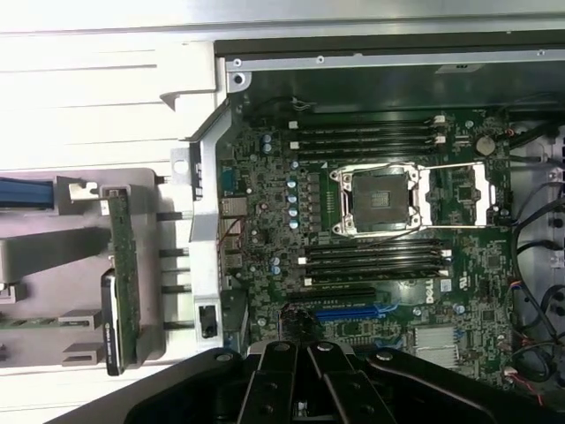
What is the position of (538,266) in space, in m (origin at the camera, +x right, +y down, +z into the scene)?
(0.286, 0.056, 0.384)

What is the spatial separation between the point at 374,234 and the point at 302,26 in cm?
23.2

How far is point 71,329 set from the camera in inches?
13.67

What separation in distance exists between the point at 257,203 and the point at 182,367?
26.7 centimetres

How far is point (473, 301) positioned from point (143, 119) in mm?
403

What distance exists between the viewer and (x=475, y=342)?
370mm

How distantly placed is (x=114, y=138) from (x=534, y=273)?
0.485 m

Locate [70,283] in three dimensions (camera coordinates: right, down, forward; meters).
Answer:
(-0.226, 0.073, 0.368)

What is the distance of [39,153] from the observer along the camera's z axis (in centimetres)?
36.8

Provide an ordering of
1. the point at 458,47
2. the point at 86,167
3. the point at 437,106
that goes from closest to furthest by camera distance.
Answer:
the point at 458,47
the point at 437,106
the point at 86,167

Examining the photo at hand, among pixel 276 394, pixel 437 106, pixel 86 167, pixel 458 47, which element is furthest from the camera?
pixel 86 167

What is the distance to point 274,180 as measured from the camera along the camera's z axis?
0.356 m

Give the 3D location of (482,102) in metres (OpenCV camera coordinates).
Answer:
(0.198, -0.113, 0.340)

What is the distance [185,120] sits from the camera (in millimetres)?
209

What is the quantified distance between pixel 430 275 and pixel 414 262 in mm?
20

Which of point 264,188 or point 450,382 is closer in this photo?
point 450,382

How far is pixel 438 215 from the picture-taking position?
36.3 centimetres

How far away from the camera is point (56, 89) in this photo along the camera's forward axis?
0.365 m

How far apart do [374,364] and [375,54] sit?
18.0cm

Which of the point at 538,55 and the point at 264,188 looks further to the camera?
the point at 264,188

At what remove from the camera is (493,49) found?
0.210m

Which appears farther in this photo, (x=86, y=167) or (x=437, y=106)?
(x=86, y=167)

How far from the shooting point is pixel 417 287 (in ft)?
1.200
